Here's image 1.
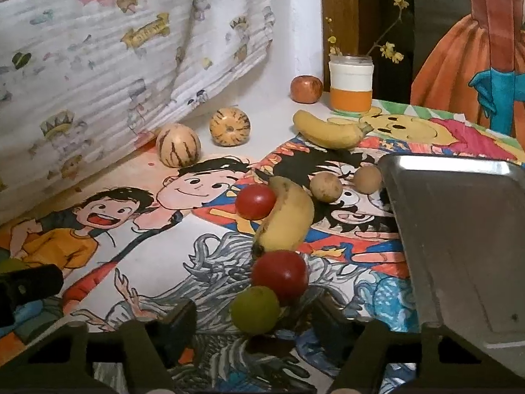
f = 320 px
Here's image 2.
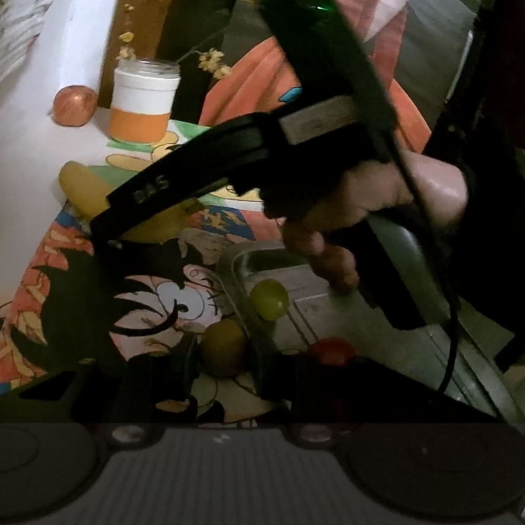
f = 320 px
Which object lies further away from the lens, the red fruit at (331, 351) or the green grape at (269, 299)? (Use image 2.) The green grape.
